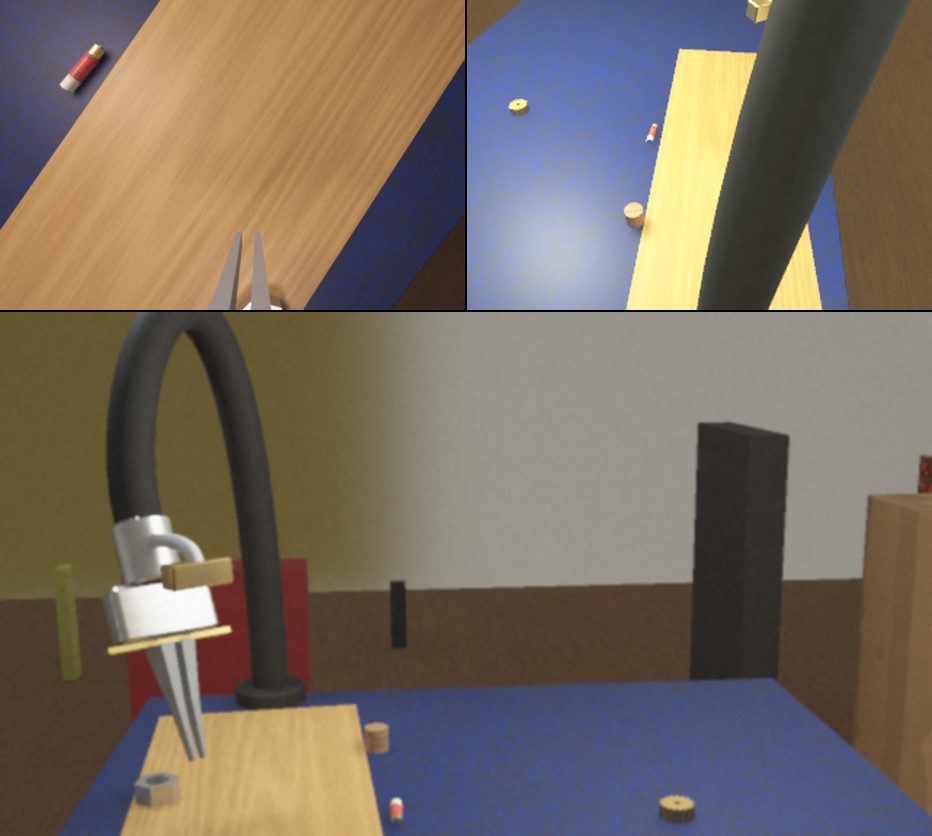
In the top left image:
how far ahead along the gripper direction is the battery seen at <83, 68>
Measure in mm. Still 96 mm.
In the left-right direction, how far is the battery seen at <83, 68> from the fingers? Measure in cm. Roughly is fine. 14 cm left to line up with the battery seen at <83, 68>.
